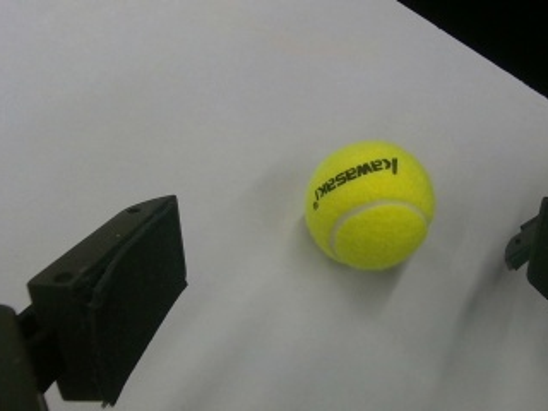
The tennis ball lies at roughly 16.5 centimetres from the camera.
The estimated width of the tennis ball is 5.9 centimetres.
